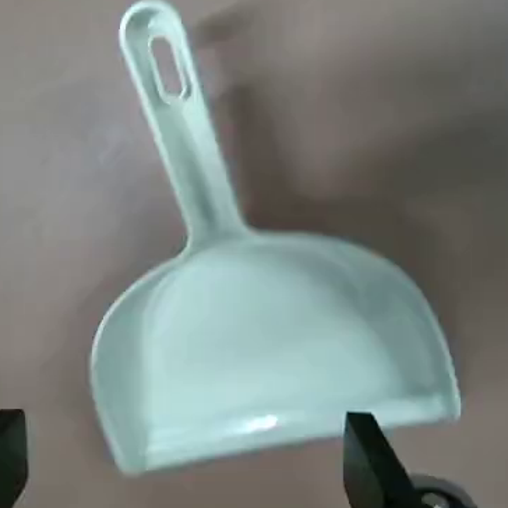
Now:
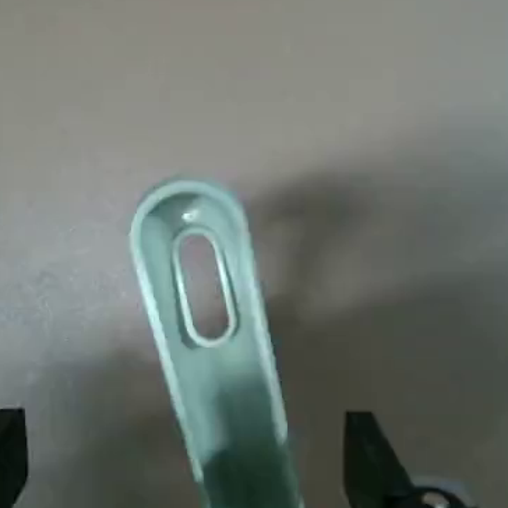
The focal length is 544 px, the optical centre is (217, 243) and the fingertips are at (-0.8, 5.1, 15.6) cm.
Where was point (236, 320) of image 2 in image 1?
[187, 87]
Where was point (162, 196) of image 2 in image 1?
[134, 11]
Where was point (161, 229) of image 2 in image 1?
[137, 28]
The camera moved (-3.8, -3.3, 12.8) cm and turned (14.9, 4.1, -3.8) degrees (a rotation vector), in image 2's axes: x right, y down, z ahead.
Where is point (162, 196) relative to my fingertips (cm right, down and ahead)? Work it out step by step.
Same point in image 1: (134, 11)
Lens distortion: small
With the camera's turn undone = (134, 11) rotated by (-14.9, -4.1, 3.8) degrees = (111, 157)
Disparity in x = 111 − 162 = -51 px
Pixels from centre = 111 − 217 = -106 px
Depth = (focal length × move right − pixels from centre × move ahead) / disparity = (544 × (-3.8) − (-106) × 12.8) / (-51) = (-2067.2 − (-1356.8)) / (-51) = -710.4 / (-51) = 13.9 cm
Right of the camera = (x − centre x) × depth / focal length = (162 − 217) × 13.9 / 544 = -1.4 cm
Down from the camera = (y − centre y) × depth / focal length = (196 − 243) × 13.9 / 544 = -1.2 cm
Offset = (right, down, depth) − fingertips = (-1.4, -1.2, 13.9) − (-0.8, 5.1, 15.6) = (-0.6, -6.3, -1.7) cm
Between the fingers? no
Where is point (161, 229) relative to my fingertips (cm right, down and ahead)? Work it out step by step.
Same point in image 1: (137, 28)
Lens distortion: small
With the camera's turn undone = (137, 28) rotated by (-14.9, -4.1, 3.8) degrees = (112, 172)
Disparity in y = 172 − 229 = -57 px
Pixels from centre = 172 − 243 = -71 px
Depth = (focal length × move down − pixels from centre × move ahead) / disparity = (544 × (-3.3) − (-71) × 12.8) / (-57) = (-1795.2 − (-908.8)) / (-57) = -886.4 / (-57) = 15.6 cm
Right of the camera = (x − centre x) × depth / focal length = (161 − 217) × 15.6 / 544 = -1.6 cm
Down from the camera = (y − centre y) × depth / focal length = (229 − 243) × 15.6 / 544 = -0.4 cm
Offset = (right, down, depth) − fingertips = (-1.6, -0.4, 15.6) − (-0.8, 5.1, 15.6) = (-0.8, -5.5, 0.0) cm
Between the fingers? no
